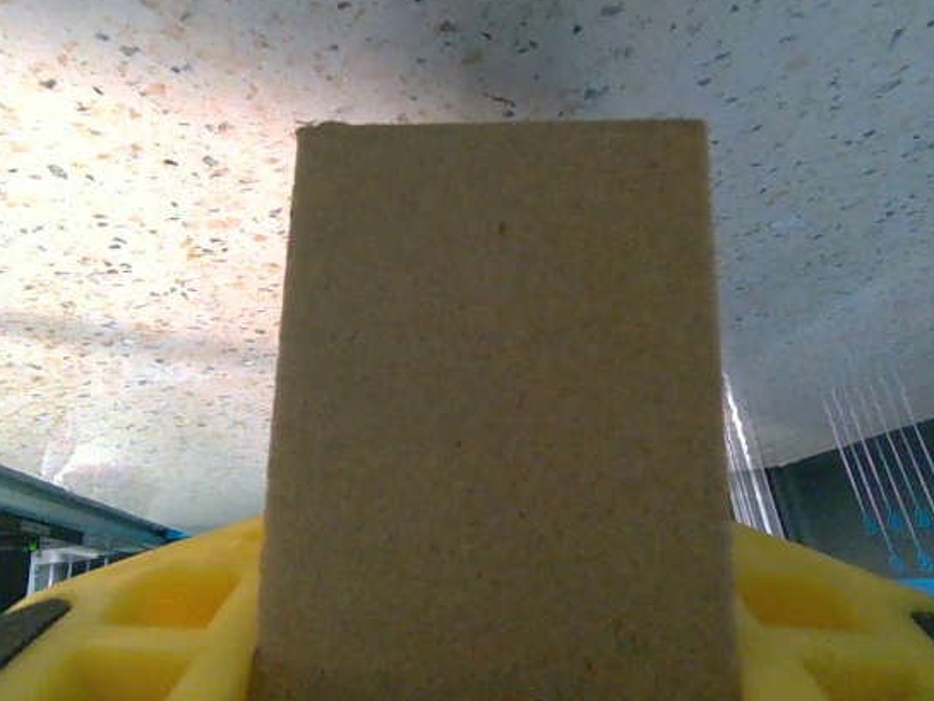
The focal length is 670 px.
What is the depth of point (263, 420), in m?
0.300
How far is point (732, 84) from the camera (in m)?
0.125
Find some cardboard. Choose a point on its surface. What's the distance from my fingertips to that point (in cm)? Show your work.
Where the fingertips would meet: pixel (483, 533), depth ≈ 9.3 cm
Cardboard: pixel (499, 525), depth ≈ 5.4 cm
Ahead = object depth - fingertip depth = 5.4 - 9.3 = -3.9 cm
Right of the fingertips ≈ 0.1 cm
Down from the fingertips ≈ -1.5 cm
Straight-line distance = √(ahead² + right² + down²) = √((-3.9)² + 0.1² + (-1.5)²) = 4.2 cm
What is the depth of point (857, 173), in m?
0.164
